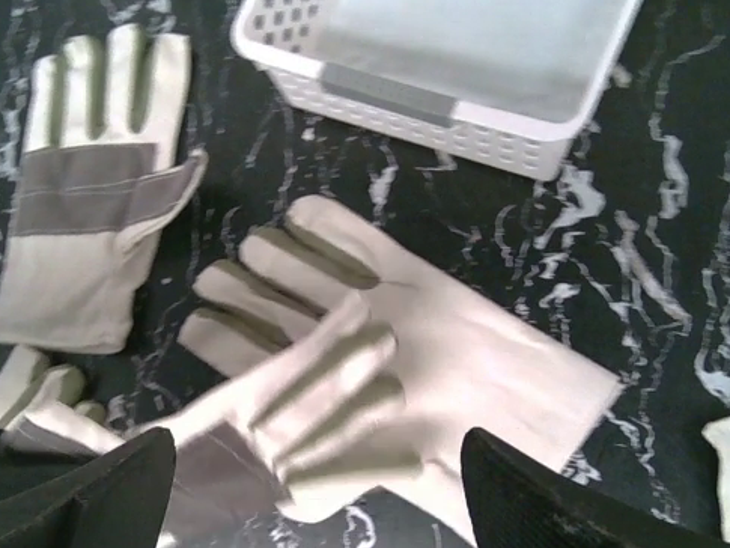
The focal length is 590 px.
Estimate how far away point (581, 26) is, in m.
0.373
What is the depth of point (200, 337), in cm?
40.8
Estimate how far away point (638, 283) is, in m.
0.350
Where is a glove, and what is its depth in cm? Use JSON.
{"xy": [101, 190], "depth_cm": 44.7}
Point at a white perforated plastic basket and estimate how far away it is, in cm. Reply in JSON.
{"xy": [482, 77], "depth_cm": 38.8}
